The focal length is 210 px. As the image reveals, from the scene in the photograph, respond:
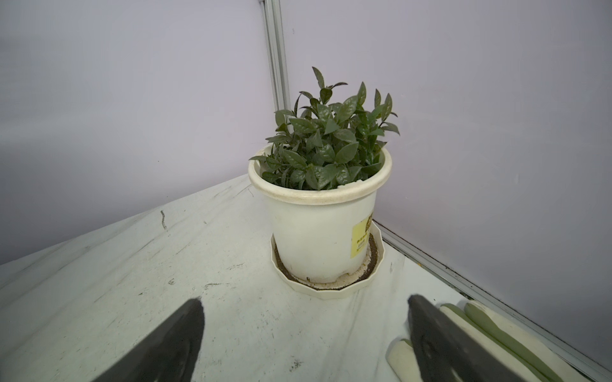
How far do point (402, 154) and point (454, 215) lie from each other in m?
0.110

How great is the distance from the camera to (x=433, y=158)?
30.4 centimetres

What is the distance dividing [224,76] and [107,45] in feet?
0.626

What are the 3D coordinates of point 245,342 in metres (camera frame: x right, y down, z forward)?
(-0.061, 0.158, 0.230)

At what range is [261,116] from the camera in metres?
0.553

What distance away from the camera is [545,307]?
0.254 m

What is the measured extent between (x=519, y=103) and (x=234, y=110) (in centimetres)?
48.8

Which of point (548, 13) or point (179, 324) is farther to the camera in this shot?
point (548, 13)

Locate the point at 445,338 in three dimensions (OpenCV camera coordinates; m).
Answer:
(0.046, 0.047, 0.069)

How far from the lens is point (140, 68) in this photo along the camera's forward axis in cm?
38.8

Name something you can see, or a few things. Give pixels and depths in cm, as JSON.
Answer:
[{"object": "potted plant", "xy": [321, 231], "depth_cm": 22.3}, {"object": "green-and-white glove", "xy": [493, 331], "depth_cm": 20.6}]

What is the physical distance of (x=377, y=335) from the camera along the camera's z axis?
0.740 feet

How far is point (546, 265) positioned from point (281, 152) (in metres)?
0.319

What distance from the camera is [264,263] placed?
0.315 m

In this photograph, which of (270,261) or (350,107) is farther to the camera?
(270,261)

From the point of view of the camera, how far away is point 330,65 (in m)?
0.401

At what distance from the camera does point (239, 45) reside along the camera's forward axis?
0.466 m

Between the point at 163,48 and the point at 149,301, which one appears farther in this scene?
the point at 163,48
